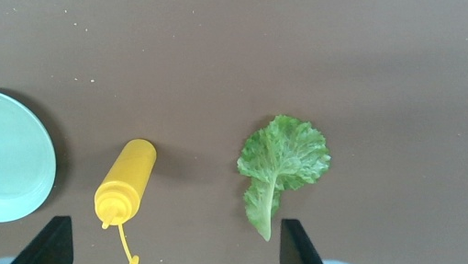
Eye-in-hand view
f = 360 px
- forward end effector travel left to the lettuce at pixel 282,158 (cm): 30.9
- lateral correction for the lettuce at pixel 282,158 (cm; count right as positive): 12.0
